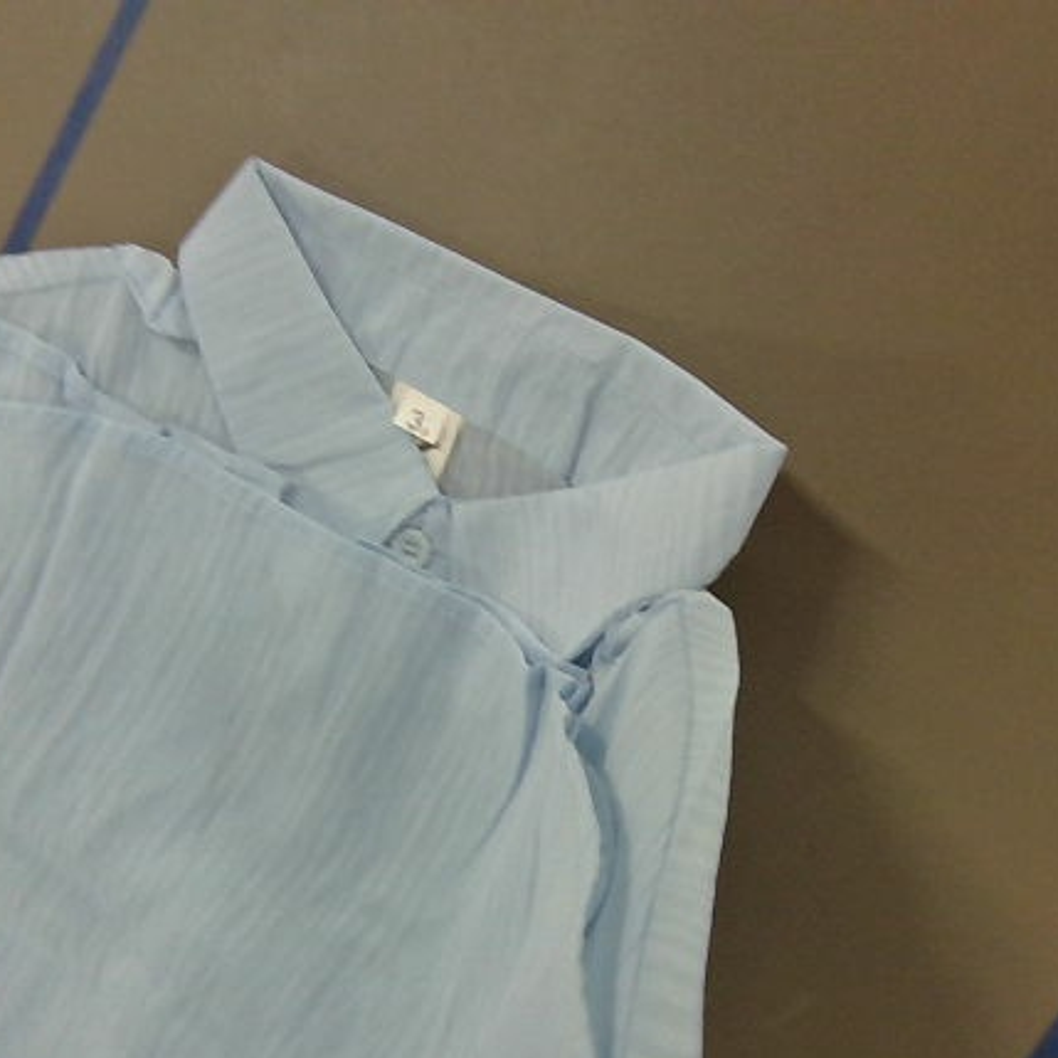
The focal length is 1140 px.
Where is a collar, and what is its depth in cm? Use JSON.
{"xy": [314, 297], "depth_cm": 33.6}
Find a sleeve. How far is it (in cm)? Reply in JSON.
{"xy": [654, 728], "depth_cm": 24.7}
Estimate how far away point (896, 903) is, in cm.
29.3
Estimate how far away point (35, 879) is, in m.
0.322
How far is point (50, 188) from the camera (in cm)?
39.2
